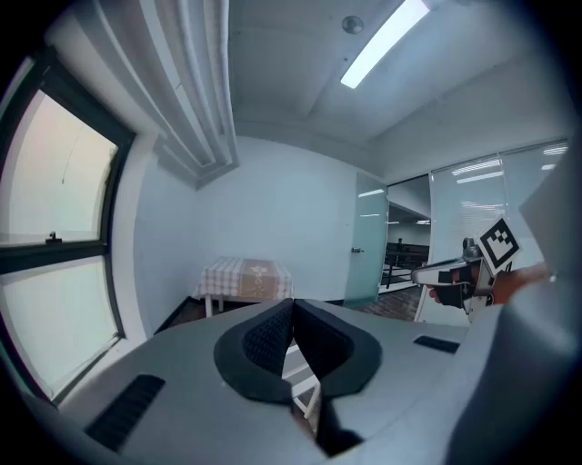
(1) Guess how far pixel (331,235) is from the lens.
1: 7 feet
2: 14 feet
Solution: 1
(2) Is it more than 11 feet from the camera to pixel (381,197)?
1: Yes
2: No
Solution: 2
(3) Which object lies further away from the lens, pixel (197,196) or pixel (266,277)?
1: pixel (197,196)
2: pixel (266,277)
Solution: 1
(4) I'd like to know the distance between pixel (381,197) and pixel (331,235).
1: 4 feet
2: 8 feet
3: 13 feet
4: 3 feet
Solution: 1
(5) Please identify which of pixel (387,292) and pixel (371,297) is nearest the camera.
1: pixel (371,297)
2: pixel (387,292)
Solution: 1
(6) how far apart pixel (387,292) and pixel (266,277)
1: 5 feet
2: 10 feet
Solution: 2
